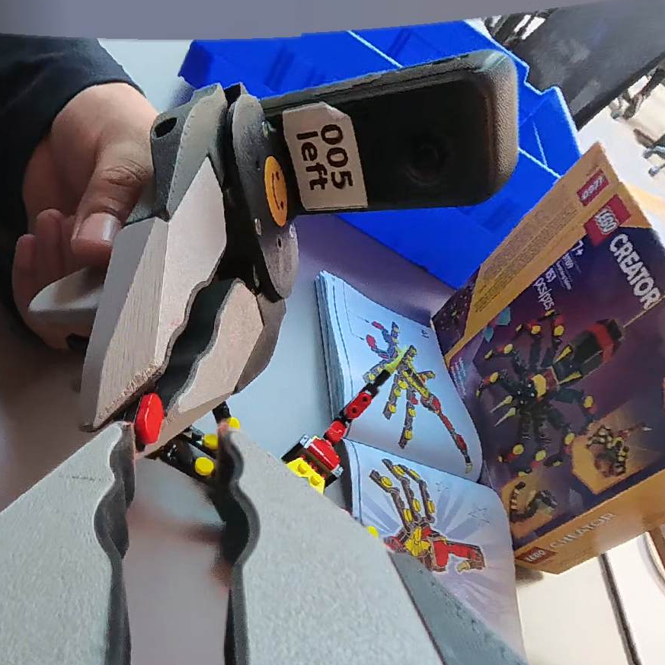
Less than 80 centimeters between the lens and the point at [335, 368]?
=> Yes
